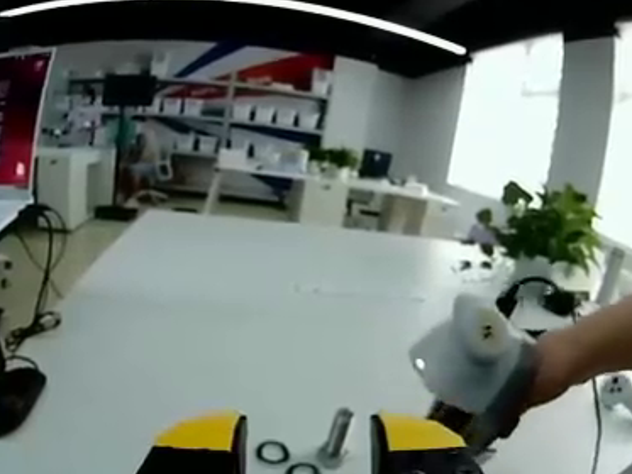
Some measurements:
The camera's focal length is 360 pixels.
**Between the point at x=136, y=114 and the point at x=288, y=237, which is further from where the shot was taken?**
The point at x=136, y=114

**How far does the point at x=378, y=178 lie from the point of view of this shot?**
12.8 feet

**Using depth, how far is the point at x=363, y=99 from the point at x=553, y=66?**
10.7 feet

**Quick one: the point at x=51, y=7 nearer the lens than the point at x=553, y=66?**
No

